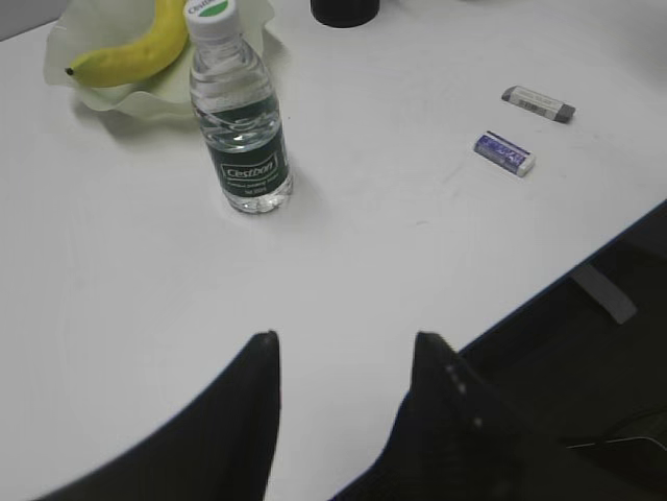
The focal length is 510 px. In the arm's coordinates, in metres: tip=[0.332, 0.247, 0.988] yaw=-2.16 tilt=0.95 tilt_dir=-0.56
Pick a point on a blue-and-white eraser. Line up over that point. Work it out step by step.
Blue-and-white eraser: at (517, 161)
Going straight down, the gripper lands at: (352, 495)
Gap right in the image ≈ 0.140 m
Gap up in the image ≈ 0.249 m
Image right, in the arm's axes = (cos(yaw), sin(yaw)) = (cos(-2.16), sin(-2.16)) = (-0.556, -0.831)
Image up, in the arm's axes = (-sin(yaw), cos(yaw)) = (0.831, -0.556)
Move = gap right · image right + gap up · image up = 0.140 · (-0.556, -0.831) + 0.249 · (0.831, -0.556) = (0.129, -0.255) m
Target = tip + move = (0.332, 0.247) + (0.129, -0.255) = (0.461, -0.008) m
Distance to move = √(0.129² + (-0.255)²) = 0.286 m
Lined up to begin with (within 0.02 m)? 0.286 ≥ 0.02, so no
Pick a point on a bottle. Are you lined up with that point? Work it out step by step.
Bottle: at (235, 101)
Going straight down, the gripper lands at: (352, 495)
Gap right in the image ≈ -0.073 m
Gap up in the image ≈ 0.212 m
Image right, in the arm's axes = (cos(yaw), sin(yaw)) = (cos(-2.16), sin(-2.16)) = (-0.556, -0.831)
Image up, in the arm's axes = (-sin(yaw), cos(yaw)) = (0.831, -0.556)
Move = gap right · image right + gap up · image up = -0.073 · (-0.556, -0.831) + 0.212 · (0.831, -0.556) = (0.217, -0.057) m
Target = tip + move = (0.332, 0.247) + (0.217, -0.057) = (0.549, 0.190) m
Distance to move = √(0.217² + (-0.057)²) = 0.224 m
Lined up (within 0.02 m)? 0.224 ≥ 0.02, so no
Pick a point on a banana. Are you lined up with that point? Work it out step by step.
Banana: at (128, 63)
Going straight down, the gripper lands at: (352, 495)
Gap right in the image ≈ -0.201 m
Gap up in the image ≈ 0.346 m
Image right, in the arm's axes = (cos(yaw), sin(yaw)) = (cos(-2.16), sin(-2.16)) = (-0.556, -0.831)
Image up, in the arm's axes = (-sin(yaw), cos(yaw)) = (0.831, -0.556)
Move = gap right · image right + gap up · image up = -0.201 · (-0.556, -0.831) + 0.346 · (0.831, -0.556) = (0.399, -0.025) m
Target = tip + move = (0.332, 0.247) + (0.399, -0.025) = (0.731, 0.222) m
Distance to move = √(0.399² + (-0.025)²) = 0.400 m
Lined up (within 0.02 m)? 0.400 ≥ 0.02, so no
